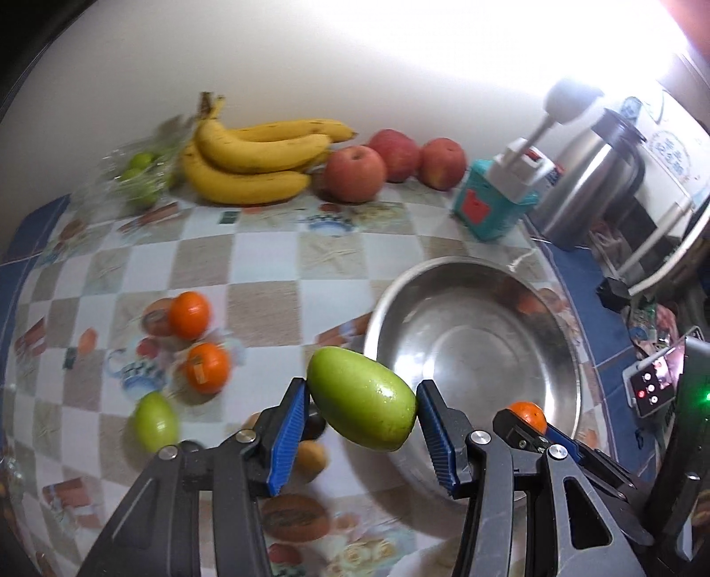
Q: Verify: the spot at (x=439, y=402) has smaller depth from the camera than the spot at (x=163, y=346). Return a boolean.
A: true
Q: What is the depth value of the spot at (x=238, y=266)? Give it in cm. Roughly is fine.
A: 24 centimetres
Q: Now determine: the spot at (x=514, y=302) or the spot at (x=359, y=109), which is farther from the camera?
A: the spot at (x=359, y=109)
Q: At what distance from the camera does the spot at (x=320, y=323) appear? Give it in cm. Roughly is fine.
A: 23 centimetres
Q: Find the distance between the spot at (x=533, y=278) and the camera. Give it in cm. Roughly is fine.
A: 32 centimetres
